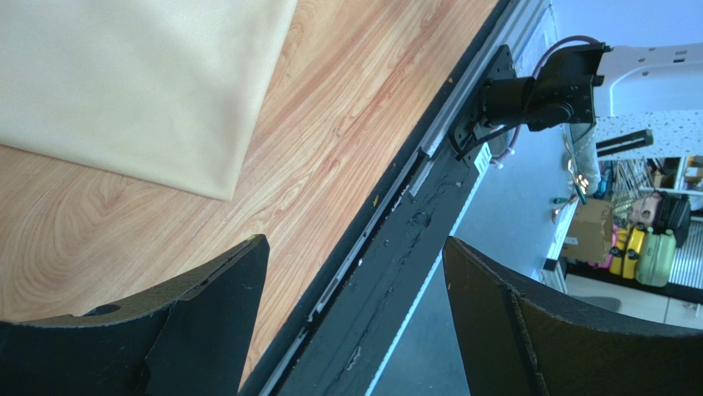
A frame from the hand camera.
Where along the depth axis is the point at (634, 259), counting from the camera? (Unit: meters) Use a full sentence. The point at (634, 259) has a depth from the camera of 3.632m.
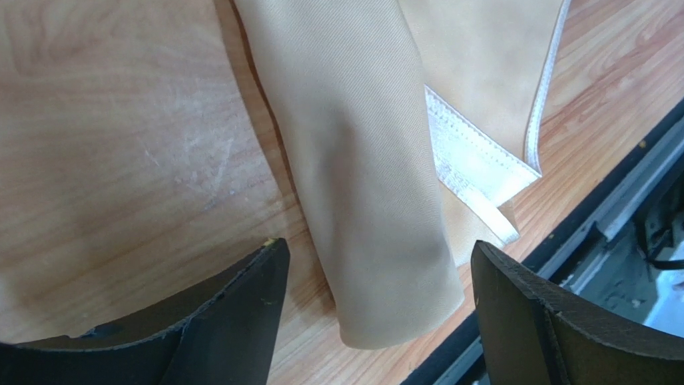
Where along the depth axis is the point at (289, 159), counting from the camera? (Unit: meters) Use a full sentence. The point at (289, 159) has a depth from the camera of 0.152m.
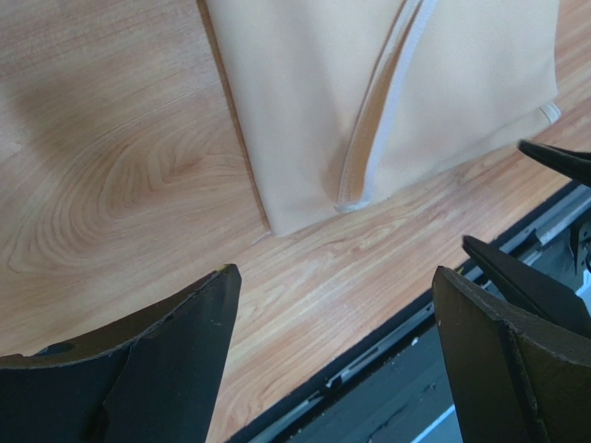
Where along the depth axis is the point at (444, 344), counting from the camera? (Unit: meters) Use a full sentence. The point at (444, 344) has a depth from the camera of 0.127m.
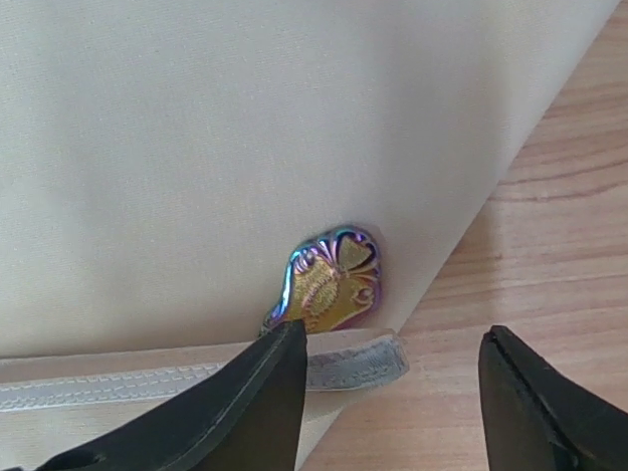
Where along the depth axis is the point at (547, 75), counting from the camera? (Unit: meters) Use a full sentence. The point at (547, 75) has a depth from the camera of 0.164m.
